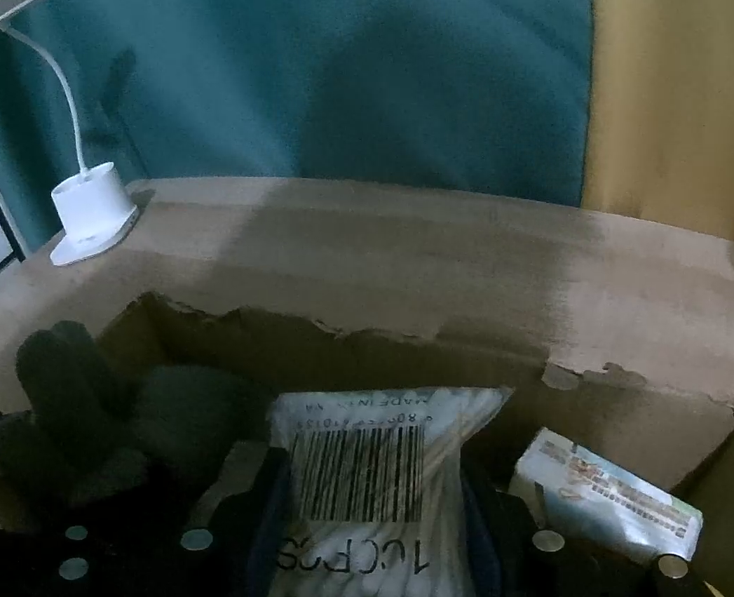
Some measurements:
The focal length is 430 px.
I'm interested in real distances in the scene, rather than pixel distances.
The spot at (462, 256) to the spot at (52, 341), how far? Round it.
10 in.
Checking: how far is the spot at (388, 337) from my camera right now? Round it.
6 in.
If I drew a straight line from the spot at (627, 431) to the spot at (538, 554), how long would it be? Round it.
3 in.
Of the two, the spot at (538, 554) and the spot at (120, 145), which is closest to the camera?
The spot at (538, 554).
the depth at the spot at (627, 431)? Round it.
5 in.
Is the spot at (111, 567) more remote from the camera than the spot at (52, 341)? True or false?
False.
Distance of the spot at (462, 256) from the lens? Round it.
12 in.
